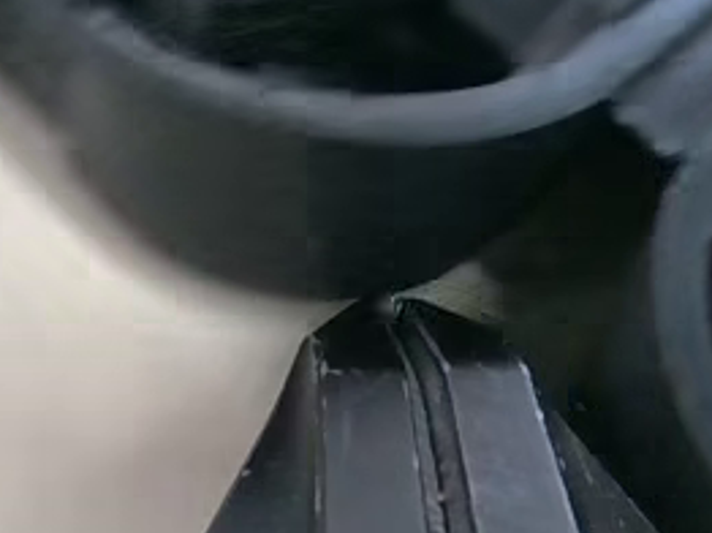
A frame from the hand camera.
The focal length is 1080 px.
**Camera distance of the spot at (379, 145) (millimetres)? No need to be exact. Digits only.**
69

**How far away from the viewer does the spot at (126, 425) sit (millimetres)? No need to be exact. Digits only.**
95

**how far between the spot at (591, 12) and the spot at (126, 425)
(in millimetres) No need to be exact. Digits only.**
52

**Which one's further back, the spot at (697, 436) or the spot at (6, 210)?**
spot at (6, 210)

**From the camera, how far is the spot at (9, 431) (millimetres)? No need to be exact. Digits only.**
93

**Does the spot at (688, 101) sit beyond the 40 mm mark from the camera?**
Yep.

**From the camera, how far is the spot at (591, 12) (millimetres)? No need to be exact. Digits only.**
81

